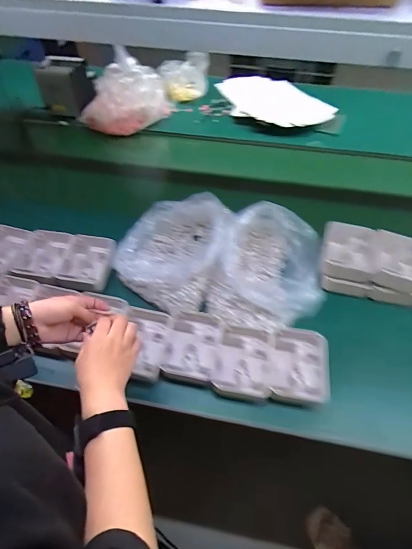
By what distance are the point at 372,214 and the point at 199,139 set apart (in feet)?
1.913

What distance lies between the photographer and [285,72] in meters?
1.250

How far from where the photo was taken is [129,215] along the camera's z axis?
3.646 feet

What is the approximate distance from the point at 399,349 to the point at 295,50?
23.94 inches

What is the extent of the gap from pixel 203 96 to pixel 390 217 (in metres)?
0.782

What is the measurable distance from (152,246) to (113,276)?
10.9 centimetres

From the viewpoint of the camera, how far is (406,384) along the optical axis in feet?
2.314

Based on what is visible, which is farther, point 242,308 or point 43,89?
point 43,89

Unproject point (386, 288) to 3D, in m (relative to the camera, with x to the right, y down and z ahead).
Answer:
(0.365, 0.029, 0.680)

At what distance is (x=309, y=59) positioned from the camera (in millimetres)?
522

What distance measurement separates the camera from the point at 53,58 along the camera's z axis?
1161 millimetres

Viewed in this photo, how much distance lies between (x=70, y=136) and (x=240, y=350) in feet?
3.419

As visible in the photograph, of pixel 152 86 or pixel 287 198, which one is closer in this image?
pixel 287 198

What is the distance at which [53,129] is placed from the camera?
1.227 meters

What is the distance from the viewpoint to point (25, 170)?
1.104 m

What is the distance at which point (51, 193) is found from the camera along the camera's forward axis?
3.670 ft

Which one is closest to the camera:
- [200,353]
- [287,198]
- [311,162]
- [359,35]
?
[359,35]

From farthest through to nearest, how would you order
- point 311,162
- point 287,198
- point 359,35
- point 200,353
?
point 311,162
point 287,198
point 200,353
point 359,35

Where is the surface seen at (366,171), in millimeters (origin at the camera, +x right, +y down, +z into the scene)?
(502, -321, 1049)

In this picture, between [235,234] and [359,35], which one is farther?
[235,234]

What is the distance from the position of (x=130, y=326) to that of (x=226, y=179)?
2.066 feet

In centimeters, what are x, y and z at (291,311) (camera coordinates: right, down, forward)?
(17.0, 7.3, 66.8)

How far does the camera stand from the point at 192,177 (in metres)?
0.983
